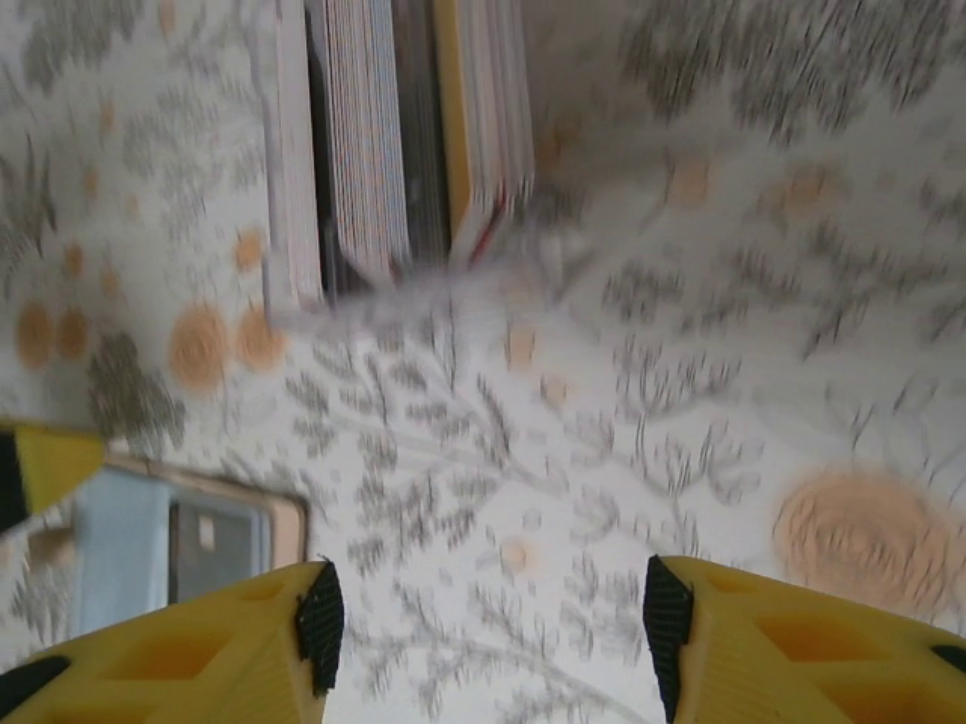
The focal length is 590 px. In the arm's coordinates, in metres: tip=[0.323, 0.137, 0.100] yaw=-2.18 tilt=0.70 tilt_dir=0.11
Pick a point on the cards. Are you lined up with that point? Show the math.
Cards: pixel (400, 136)
Where the gripper would land, going straight down: (639, 499)
Error right in the picture ≈ -0.035 m
Error up in the picture ≈ 0.090 m
Picture right, in the arm's axes = (cos(yaw), sin(yaw)) = (cos(-2.18), sin(-2.18)) = (-0.572, -0.820)
Picture up, in the arm's axes = (-sin(yaw), cos(yaw)) = (0.820, -0.572)
Move = error right * picture right + error up * picture up = -0.035 * (-0.572, -0.820) + 0.090 * (0.820, -0.572) = (0.094, -0.023) m
Target = tip + move = (0.323, 0.137) + (0.094, -0.023) = (0.417, 0.114) m
Length of the move = sqrt(0.094^2 + (-0.023)^2) = 0.097 m
Lined up (within 0.02 m)? 0.097 >= 0.02, so no
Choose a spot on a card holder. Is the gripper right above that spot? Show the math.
Card holder: pixel (183, 545)
Where the gripper would land, going straight down: (639, 499)
Error right in the picture ≈ -0.194 m
Error up in the picture ≈ -0.030 m
Picture right, in the arm's axes = (cos(yaw), sin(yaw)) = (cos(-2.18), sin(-2.18)) = (-0.572, -0.820)
Picture up, in the arm's axes = (-sin(yaw), cos(yaw)) = (0.820, -0.572)
Move = error right * picture right + error up * picture up = -0.194 * (-0.572, -0.820) + (-0.030) * (0.820, -0.572) = (0.086, 0.176) m
Target = tip + move = (0.323, 0.137) + (0.086, 0.176) = (0.409, 0.313) m
Length of the move = sqrt(0.086^2 + 0.176^2) = 0.196 m
Lined up (within 0.02 m)? 0.196 >= 0.02, so no
